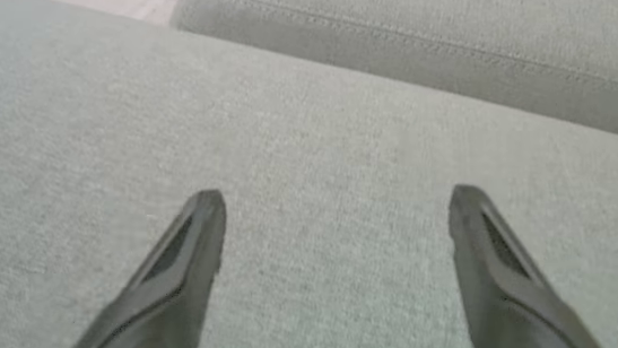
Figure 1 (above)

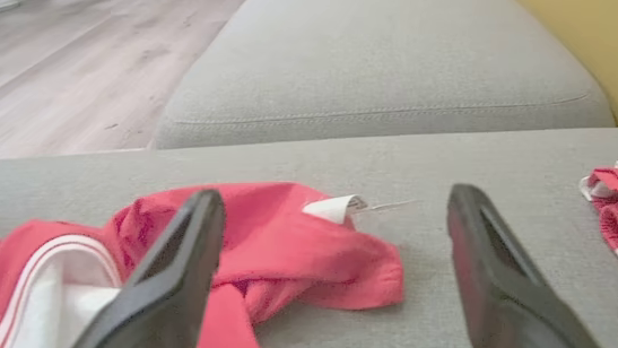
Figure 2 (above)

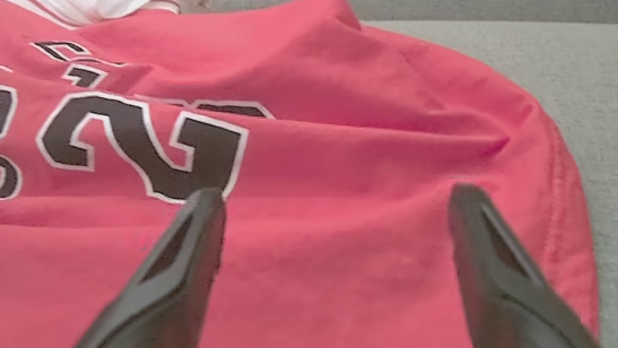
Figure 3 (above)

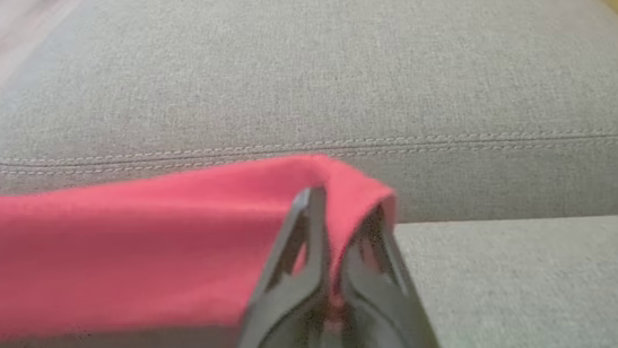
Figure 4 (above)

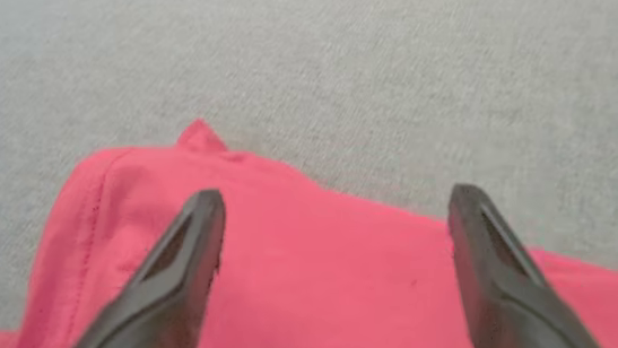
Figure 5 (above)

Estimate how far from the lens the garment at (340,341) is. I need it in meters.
0.144 m
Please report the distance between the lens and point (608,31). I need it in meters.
0.275 m
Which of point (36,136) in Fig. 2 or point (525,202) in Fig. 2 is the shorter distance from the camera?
point (525,202) in Fig. 2
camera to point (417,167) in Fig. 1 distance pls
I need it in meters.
0.228 m
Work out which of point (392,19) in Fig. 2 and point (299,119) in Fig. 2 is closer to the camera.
point (299,119) in Fig. 2
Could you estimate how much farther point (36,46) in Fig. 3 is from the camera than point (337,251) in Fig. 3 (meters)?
0.101 m
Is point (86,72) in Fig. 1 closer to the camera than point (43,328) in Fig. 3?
no
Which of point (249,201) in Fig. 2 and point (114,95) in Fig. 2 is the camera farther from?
point (114,95) in Fig. 2
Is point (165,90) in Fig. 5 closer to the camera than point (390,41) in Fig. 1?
yes
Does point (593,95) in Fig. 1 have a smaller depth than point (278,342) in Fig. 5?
no
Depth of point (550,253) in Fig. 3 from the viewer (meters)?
0.181 m
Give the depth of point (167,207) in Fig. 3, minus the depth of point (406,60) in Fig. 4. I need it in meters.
-0.172 m
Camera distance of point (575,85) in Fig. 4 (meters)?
0.368 m
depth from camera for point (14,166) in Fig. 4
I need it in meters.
0.368 m
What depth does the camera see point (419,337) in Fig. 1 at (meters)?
0.164 m
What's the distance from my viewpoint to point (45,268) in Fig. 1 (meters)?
0.168 m
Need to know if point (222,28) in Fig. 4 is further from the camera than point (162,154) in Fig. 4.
yes
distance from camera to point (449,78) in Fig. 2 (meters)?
0.638 m
